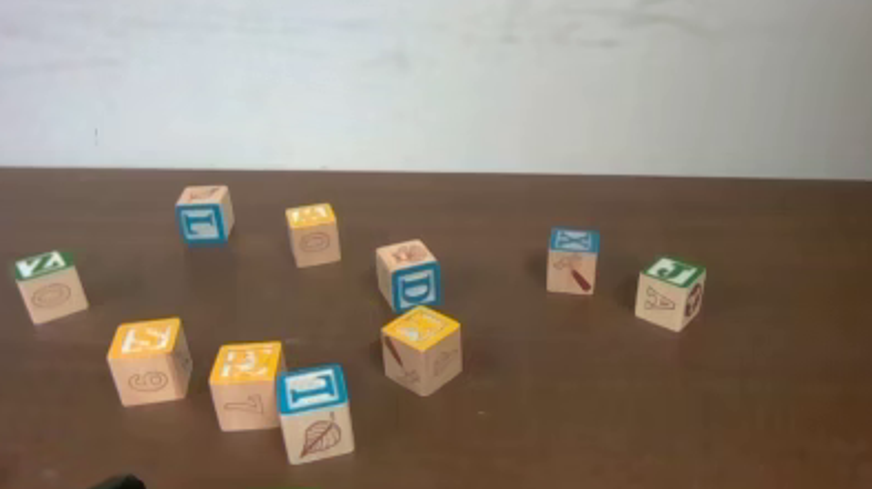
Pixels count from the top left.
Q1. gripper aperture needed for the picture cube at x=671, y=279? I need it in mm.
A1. Roughly 38 millimeters.

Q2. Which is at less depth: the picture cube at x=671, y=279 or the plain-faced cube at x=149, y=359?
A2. Going with the plain-faced cube.

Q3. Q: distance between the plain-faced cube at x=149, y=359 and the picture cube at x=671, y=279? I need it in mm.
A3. Close to 283 millimeters.

